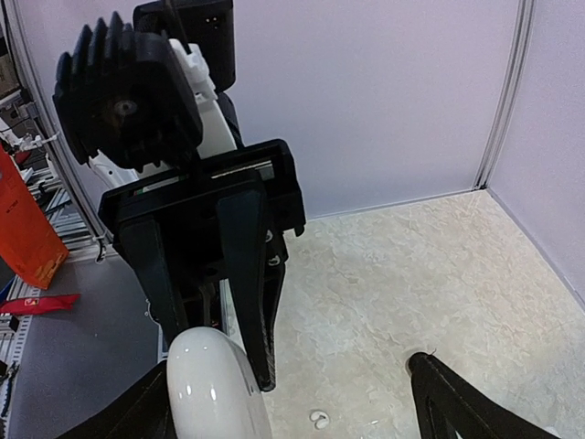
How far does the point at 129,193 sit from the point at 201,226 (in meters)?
0.040

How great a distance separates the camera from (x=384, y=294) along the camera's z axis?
0.540 metres

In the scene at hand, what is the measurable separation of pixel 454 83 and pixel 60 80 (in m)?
0.722

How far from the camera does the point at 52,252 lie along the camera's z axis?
568 millimetres

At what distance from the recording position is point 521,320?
462mm

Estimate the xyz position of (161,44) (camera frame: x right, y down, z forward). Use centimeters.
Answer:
(-3.5, -4.6, 6.8)

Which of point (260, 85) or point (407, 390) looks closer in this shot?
point (407, 390)

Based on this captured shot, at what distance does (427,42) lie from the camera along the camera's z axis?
0.514 m

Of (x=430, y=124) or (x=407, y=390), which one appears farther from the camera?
(x=430, y=124)

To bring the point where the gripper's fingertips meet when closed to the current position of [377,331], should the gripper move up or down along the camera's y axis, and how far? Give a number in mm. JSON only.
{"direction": "down", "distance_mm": 136}

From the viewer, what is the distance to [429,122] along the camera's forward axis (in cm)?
64.1

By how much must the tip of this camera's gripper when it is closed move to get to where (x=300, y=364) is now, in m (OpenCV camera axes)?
(0.009, 0.174, 0.357)

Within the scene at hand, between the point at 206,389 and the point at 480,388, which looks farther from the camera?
the point at 480,388

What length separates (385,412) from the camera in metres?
0.383

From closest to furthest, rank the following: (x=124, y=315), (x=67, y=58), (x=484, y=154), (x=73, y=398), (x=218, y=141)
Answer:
(x=67, y=58)
(x=218, y=141)
(x=73, y=398)
(x=124, y=315)
(x=484, y=154)

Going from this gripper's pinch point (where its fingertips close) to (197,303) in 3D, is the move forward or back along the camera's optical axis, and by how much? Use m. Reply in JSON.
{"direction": "forward", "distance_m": 0.059}

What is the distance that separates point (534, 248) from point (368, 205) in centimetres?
43.7

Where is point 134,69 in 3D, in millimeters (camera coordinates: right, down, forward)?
(-40, -37, 65)

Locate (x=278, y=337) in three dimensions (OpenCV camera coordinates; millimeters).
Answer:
(-26, 196, 487)

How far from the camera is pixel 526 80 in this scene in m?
0.548

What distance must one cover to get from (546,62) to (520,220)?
402mm

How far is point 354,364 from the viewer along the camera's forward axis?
44.5 centimetres

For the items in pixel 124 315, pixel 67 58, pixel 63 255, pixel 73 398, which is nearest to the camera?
pixel 67 58

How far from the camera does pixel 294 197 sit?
0.152m

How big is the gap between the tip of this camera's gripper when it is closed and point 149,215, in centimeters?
8.9

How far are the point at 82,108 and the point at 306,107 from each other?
537 millimetres
